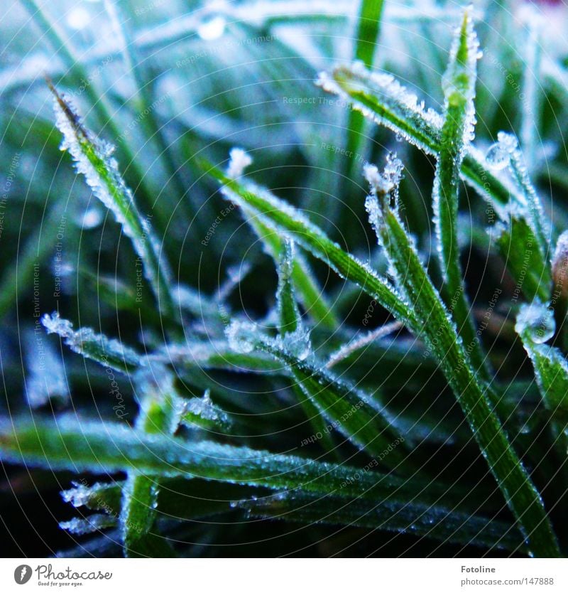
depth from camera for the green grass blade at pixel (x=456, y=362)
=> I'd estimate 0.074 m.
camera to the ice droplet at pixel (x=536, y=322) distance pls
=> Maybe 0.078 m.
